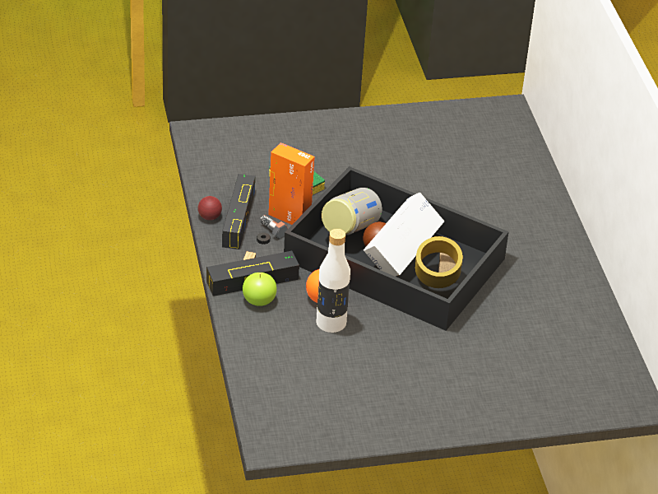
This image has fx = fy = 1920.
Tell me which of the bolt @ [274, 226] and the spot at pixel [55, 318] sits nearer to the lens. The bolt @ [274, 226].
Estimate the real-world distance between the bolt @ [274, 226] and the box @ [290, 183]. 10 cm.
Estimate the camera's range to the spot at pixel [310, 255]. 390 cm.
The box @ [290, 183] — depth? 396 cm.
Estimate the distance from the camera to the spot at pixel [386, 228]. 390 cm.
